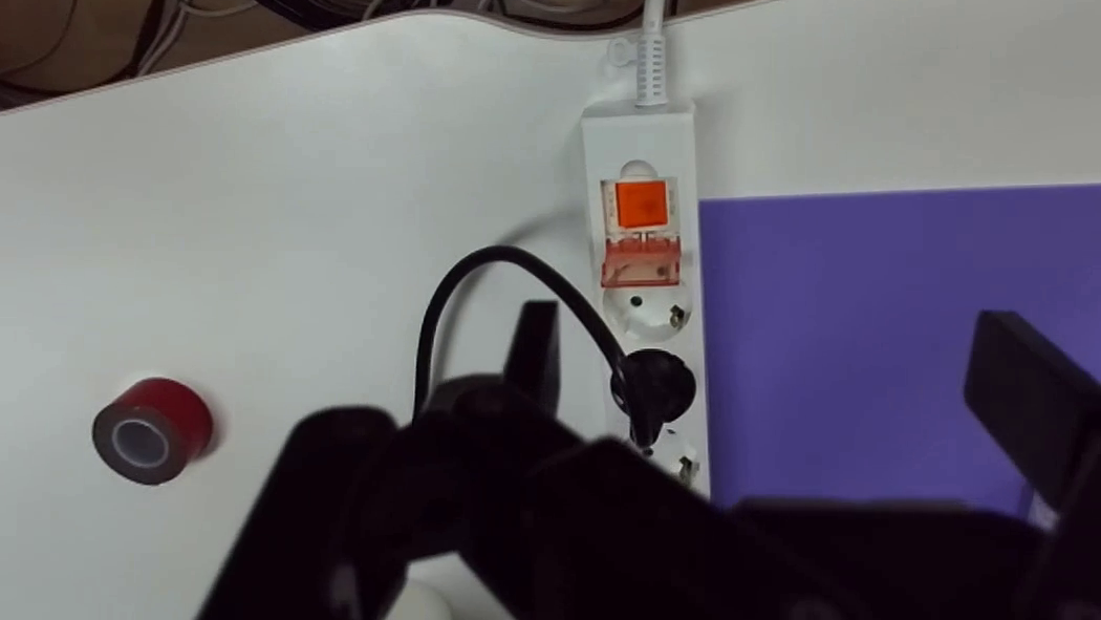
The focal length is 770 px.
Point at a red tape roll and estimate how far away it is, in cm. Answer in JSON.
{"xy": [152, 429], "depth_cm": 40.6}
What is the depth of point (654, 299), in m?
0.35
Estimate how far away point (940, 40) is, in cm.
33.5
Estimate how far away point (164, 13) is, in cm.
110.0
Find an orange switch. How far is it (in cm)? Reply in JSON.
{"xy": [642, 196], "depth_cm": 32.8}
